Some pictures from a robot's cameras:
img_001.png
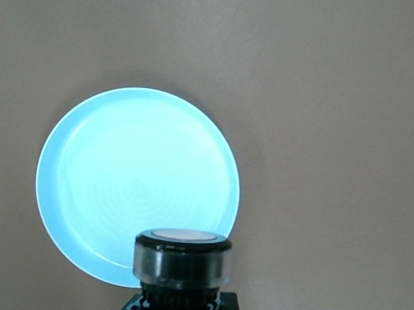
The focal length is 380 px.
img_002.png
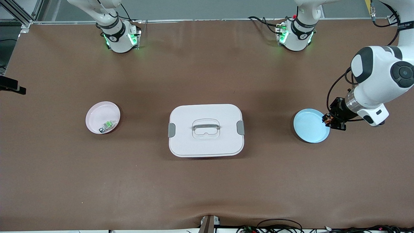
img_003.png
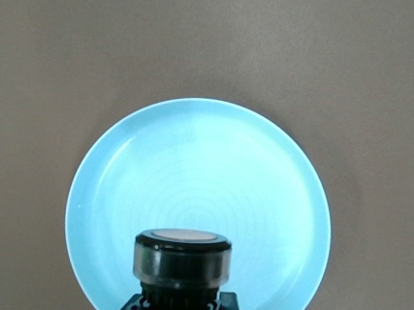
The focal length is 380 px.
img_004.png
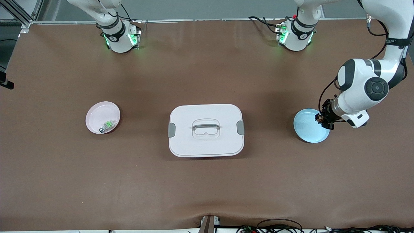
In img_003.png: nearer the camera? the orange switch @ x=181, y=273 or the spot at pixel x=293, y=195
the orange switch @ x=181, y=273
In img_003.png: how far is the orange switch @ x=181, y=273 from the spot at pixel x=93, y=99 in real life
approx. 7.6 inches
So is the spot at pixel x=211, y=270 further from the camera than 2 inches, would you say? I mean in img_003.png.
yes
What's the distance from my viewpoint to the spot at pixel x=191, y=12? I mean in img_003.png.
approx. 10.7 inches
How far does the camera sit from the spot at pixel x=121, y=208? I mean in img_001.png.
approx. 14.1 inches
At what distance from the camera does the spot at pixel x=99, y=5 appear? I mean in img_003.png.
approx. 10.9 inches
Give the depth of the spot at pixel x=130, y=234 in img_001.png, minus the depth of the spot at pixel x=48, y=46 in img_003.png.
3.1 inches
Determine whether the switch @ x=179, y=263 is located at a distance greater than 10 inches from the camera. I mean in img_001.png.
no
